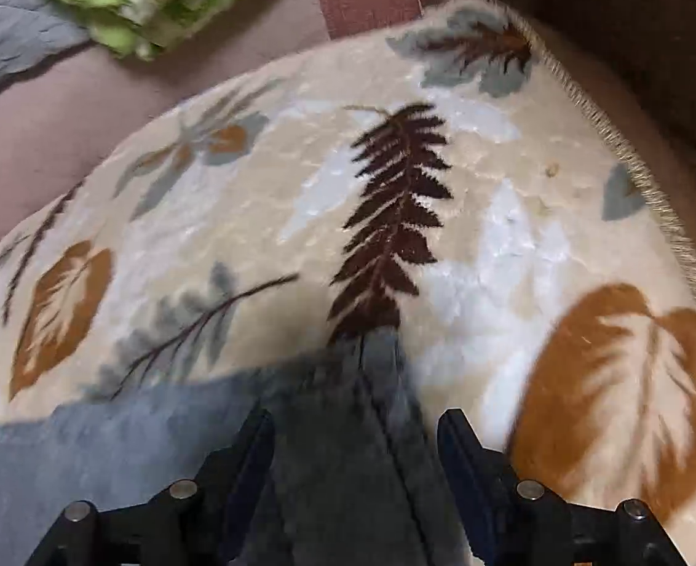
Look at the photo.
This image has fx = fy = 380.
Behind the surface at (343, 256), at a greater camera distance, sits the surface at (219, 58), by 0.116m.
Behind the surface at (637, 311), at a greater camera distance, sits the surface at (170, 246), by 0.093m.
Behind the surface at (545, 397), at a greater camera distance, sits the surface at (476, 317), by 0.025m.
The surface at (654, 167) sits 0.174m from the camera.
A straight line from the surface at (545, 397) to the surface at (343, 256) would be 0.118m long.
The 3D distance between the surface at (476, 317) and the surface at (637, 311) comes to 0.080m.
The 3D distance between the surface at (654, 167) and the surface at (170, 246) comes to 0.321m.
